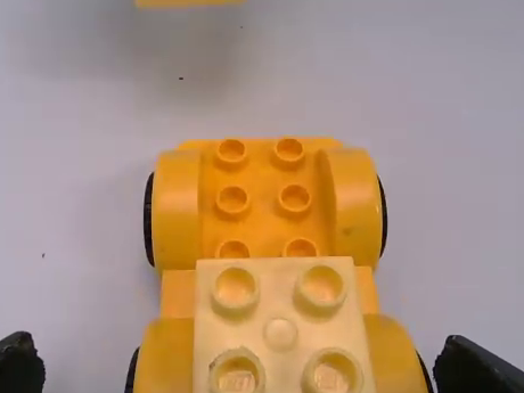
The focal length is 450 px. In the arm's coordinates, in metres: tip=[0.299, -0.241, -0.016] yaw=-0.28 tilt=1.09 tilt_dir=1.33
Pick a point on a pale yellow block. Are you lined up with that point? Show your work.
Pale yellow block: at (284, 392)
Spot straight below the gripper: (236, 359)
Offset right in the picture ≈ 0.009 m
Offset up in the picture ≈ -0.011 m
Picture right, in the arm's axes = (cos(yaw), sin(yaw)) = (cos(-0.28), sin(-0.28)) = (0.961, -0.276)
Picture up, in the arm's axes = (-sin(yaw), cos(yaw)) = (0.276, 0.961)
Move = offset right · picture right + offset up · picture up = 0.009 · (0.961, -0.276) + (-0.011) · (0.276, 0.961) = (0.006, -0.013) m
New position = tip + move = (0.299, -0.241) + (0.006, -0.013) = (0.305, -0.254) m
Distance to move = √(0.006² + (-0.013)²) = 0.014 m
Lined up (within 0.02 m)? 0.014 < 0.02, so yes
